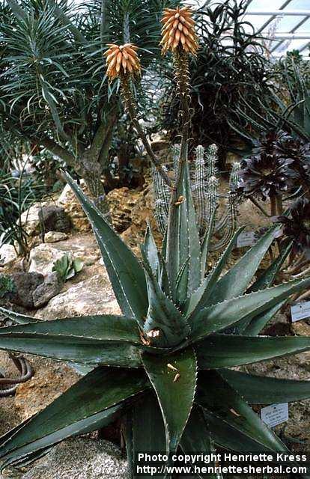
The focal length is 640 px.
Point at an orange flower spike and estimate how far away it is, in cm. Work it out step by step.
Position in the image: (178, 31)
Opposite edges: (174, 8), (185, 51)
Size in pixels = sqrt((185 - 174)**2 + (51 - 8)**2) = 44 px
True size ~ 11.8 cm
Depth = focal length * true size / size in pixels = 640 * 11.8 / 44 = 171.6 cm
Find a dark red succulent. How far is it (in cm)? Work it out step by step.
Position in the image: (266, 176)
Opposite edges: (239, 178), (295, 173)
Size in pixels = sqrt((295 - 239)**2 + (178 - 173)**2) = 56 px
True size ~ 20.8 cm
Depth = focal length * true size / size in pixels = 640 * 20.8 / 56 = 237.7 cm
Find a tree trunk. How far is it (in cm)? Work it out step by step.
Position in the image: (94, 182)
Opposite edges: (84, 153), (109, 222)
Size in pixels = sqrt((109 - 84)**2 + (222 - 153)**2) = 73 px
True size ~ 36.3 cm
Depth = focal length * true size / size in pixels = 640 * 36.3 / 73 = 318.2 cm
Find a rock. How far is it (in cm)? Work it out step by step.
Position in the image: (83, 300)
Opposite edges: (36, 313), (112, 292)
Size in pixels = sqrt((112 - 36)**2 + (313 - 292)**2) = 79 px
True size ~ 34.5 cm
Depth = focal length * true size / size in pixels = 640 * 34.5 / 79 = 279.5 cm
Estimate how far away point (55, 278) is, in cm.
296.8
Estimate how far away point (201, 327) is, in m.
2.01
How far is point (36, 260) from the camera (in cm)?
320.8
